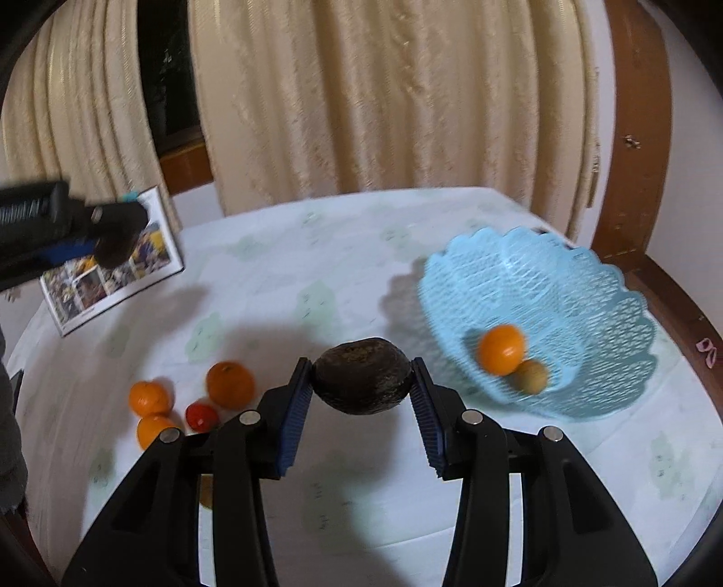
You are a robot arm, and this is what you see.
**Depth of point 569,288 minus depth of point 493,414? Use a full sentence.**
The additional distance from the camera to point 569,288, beyond point 493,414, is 6.1cm.

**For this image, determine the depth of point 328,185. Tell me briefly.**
The picture puts point 328,185 at a depth of 71.0cm.

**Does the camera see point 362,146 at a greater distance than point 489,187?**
No.

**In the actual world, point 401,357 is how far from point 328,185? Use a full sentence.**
The direct distance between point 401,357 and point 328,185 works out to 69.0cm.

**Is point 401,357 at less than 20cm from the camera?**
Yes.

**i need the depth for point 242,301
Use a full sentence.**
From where the picture was taken, point 242,301 is about 29.5cm away.

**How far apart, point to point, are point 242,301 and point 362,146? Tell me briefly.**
The distance separating point 242,301 and point 362,146 is roughly 45.1cm.

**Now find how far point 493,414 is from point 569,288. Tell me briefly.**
The distance of point 569,288 from point 493,414 is about 16.5cm.

